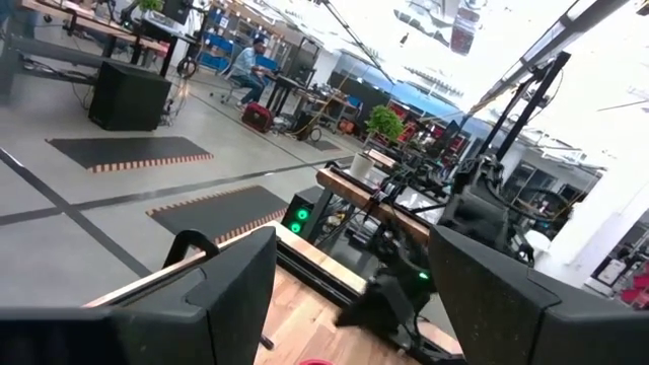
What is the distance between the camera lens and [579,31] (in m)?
2.099

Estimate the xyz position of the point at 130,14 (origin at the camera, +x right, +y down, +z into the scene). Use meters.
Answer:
(-2.070, -1.800, 3.427)

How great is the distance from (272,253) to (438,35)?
532.1 cm

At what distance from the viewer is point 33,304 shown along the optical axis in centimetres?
136.0

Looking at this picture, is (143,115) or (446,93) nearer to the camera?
(143,115)

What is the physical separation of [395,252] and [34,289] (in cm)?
171.4

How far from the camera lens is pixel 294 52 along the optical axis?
538.1cm

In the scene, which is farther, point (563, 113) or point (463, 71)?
point (463, 71)

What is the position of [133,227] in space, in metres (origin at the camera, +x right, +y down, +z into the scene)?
(-1.232, 0.271, 2.080)

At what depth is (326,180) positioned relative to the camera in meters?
1.883

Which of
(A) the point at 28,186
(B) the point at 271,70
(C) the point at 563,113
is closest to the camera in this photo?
(A) the point at 28,186

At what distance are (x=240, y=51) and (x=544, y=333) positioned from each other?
584.1 cm

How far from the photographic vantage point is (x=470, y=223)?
1.423 feet

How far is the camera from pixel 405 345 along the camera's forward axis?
70.7 cm

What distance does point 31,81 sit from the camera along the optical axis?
3.381 m

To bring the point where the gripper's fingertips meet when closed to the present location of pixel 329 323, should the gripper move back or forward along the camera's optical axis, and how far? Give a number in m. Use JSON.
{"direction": "forward", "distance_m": 0.578}

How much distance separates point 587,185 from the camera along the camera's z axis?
13.534ft

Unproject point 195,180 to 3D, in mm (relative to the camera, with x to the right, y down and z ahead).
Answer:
(-1221, -39, 3050)

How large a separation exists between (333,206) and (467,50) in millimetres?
3676

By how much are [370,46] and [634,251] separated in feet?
14.452

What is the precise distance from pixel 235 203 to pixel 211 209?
0.315 meters

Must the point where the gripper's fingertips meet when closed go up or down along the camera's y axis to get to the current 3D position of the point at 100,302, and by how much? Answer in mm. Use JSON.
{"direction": "down", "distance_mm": 152}

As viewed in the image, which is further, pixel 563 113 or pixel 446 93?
pixel 446 93

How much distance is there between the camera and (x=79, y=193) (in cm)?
215.5

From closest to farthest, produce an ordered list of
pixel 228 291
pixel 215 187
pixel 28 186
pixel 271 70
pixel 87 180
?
pixel 228 291 < pixel 28 186 < pixel 87 180 < pixel 215 187 < pixel 271 70

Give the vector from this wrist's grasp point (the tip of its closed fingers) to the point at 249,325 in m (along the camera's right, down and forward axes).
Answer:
(-0.029, 0.015, -0.030)

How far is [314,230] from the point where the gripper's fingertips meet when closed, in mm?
2081
